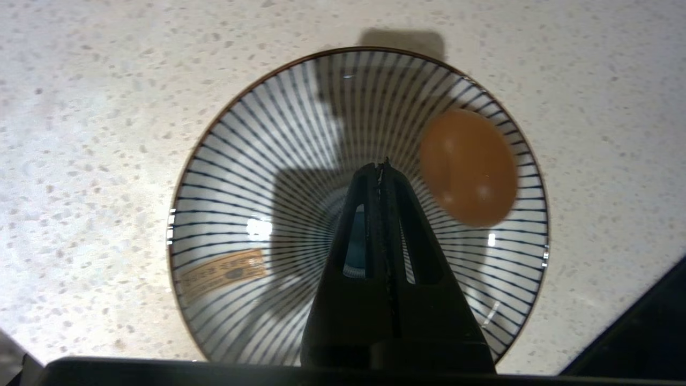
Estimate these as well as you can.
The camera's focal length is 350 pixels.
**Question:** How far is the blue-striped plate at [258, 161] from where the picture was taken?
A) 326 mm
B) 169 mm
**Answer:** B

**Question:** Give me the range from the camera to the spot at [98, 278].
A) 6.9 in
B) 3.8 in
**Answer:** A

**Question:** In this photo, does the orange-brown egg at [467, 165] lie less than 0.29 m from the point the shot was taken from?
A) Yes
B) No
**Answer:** A

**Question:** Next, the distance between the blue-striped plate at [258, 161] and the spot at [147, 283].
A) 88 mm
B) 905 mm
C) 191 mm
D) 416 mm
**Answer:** A

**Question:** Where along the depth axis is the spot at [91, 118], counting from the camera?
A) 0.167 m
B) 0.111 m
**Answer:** A

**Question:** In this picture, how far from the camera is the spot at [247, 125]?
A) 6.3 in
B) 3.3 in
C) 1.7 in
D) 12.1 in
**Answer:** A

